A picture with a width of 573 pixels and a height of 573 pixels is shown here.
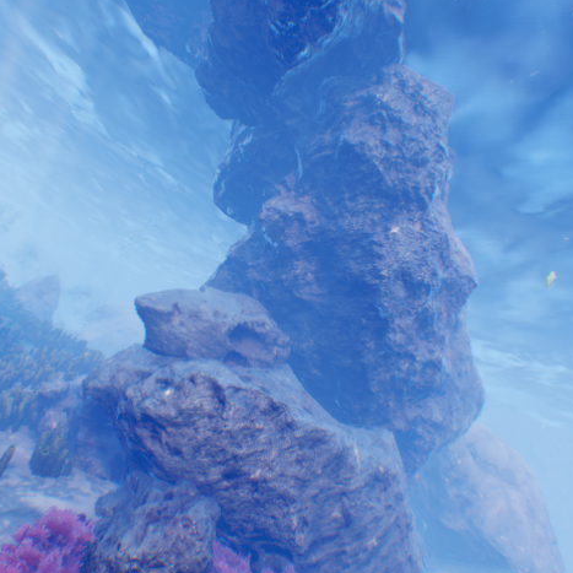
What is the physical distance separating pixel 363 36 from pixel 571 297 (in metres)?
15.7

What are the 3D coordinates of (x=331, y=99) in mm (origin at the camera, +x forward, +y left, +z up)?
(10068, -1194, 4986)

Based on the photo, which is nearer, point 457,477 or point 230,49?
point 230,49

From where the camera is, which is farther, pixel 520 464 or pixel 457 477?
pixel 520 464

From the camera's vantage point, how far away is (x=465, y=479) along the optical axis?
640 inches

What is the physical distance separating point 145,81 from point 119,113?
4152mm

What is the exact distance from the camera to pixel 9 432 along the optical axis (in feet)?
30.2

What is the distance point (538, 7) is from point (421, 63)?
2.82m

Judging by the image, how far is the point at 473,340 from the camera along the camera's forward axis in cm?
2829

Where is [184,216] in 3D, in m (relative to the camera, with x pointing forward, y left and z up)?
(29.31, 7.81, 5.42)

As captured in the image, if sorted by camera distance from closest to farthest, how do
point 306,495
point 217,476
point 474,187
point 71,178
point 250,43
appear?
point 217,476 → point 306,495 → point 250,43 → point 474,187 → point 71,178

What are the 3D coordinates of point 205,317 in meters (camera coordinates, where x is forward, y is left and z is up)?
(9.74, 2.02, -0.72)

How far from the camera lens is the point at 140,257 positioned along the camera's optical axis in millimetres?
50179

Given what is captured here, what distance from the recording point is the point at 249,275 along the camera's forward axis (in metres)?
11.7

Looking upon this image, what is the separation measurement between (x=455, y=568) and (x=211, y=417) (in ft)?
40.5

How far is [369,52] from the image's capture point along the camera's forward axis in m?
9.32

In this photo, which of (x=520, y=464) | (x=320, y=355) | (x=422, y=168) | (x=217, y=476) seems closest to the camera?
(x=217, y=476)

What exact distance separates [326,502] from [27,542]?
5.15 metres

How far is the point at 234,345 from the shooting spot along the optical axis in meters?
10.2

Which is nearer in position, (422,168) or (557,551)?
(422,168)

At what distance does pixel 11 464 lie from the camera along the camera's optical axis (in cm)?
802

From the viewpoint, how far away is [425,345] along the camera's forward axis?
1067 cm

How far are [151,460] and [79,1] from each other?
1549 cm
